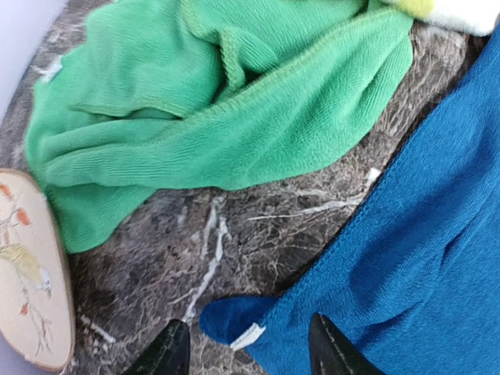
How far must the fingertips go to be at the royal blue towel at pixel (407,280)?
approximately 9.1 cm
